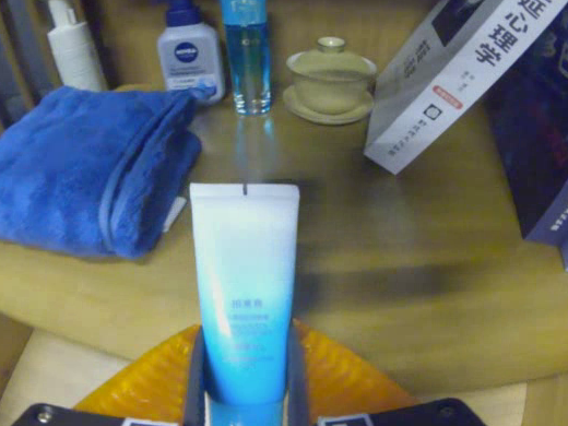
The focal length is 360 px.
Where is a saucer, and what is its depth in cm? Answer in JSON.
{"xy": [329, 119], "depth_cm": 30.2}
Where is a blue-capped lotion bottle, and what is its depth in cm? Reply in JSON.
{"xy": [189, 58], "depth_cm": 31.5}
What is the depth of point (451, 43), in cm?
19.6
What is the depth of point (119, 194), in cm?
19.6
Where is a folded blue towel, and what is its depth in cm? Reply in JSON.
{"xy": [81, 168], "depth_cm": 20.0}
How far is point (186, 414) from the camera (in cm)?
7.5
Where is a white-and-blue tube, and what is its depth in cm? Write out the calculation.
Location: (243, 276)
Opposite edges: (201, 312), (290, 312)
Apparent span = 290 − 201 = 89 px
True span ≈ 3.2 cm
Depth = focal length × true span / apparent span = 360 × 3.2 / 89 = 12.9 cm
